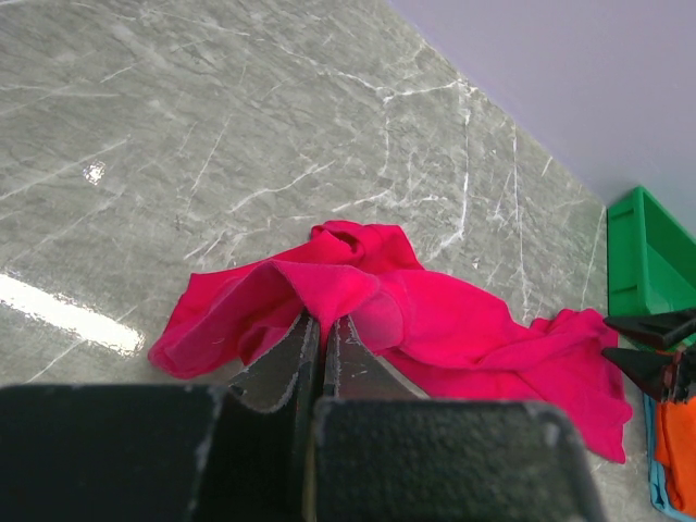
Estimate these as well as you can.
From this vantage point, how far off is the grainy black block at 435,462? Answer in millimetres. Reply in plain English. Looks like 30 millimetres.
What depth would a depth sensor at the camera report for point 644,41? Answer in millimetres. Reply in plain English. 527 millimetres from the camera.
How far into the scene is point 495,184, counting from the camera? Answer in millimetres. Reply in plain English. 579 millimetres or so.
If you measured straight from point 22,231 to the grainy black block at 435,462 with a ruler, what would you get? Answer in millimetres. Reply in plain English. It comes to 328 millimetres.
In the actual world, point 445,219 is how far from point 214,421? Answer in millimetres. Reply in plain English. Close to 488 millimetres.
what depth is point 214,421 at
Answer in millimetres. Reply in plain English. It's about 35 millimetres away.
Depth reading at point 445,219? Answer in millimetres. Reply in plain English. Close to 501 millimetres.
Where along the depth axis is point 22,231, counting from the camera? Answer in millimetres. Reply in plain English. The camera is 273 millimetres from point 22,231.
